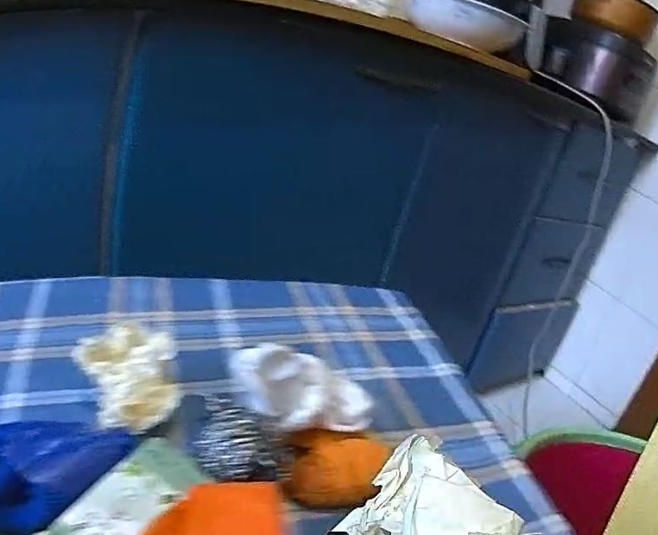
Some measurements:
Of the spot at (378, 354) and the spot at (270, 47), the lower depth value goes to the spot at (378, 354).
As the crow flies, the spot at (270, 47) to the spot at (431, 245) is 49 cm.
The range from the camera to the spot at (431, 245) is 96 cm.
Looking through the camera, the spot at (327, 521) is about 25 cm away.
